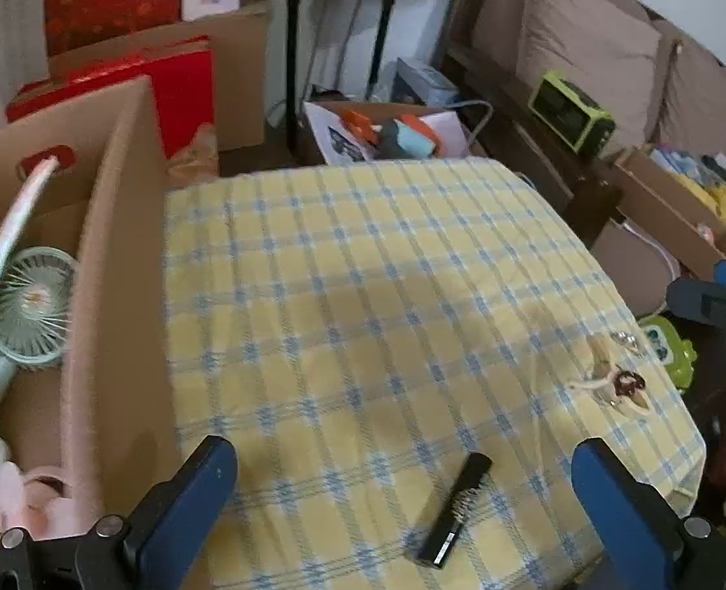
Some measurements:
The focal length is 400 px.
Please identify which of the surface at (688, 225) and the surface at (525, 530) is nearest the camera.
The surface at (525, 530)
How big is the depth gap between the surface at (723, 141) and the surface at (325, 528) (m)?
0.804 m
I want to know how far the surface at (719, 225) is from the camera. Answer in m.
0.721 m
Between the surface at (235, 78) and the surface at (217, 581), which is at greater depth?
The surface at (235, 78)
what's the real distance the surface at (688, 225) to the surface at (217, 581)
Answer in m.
0.968 m
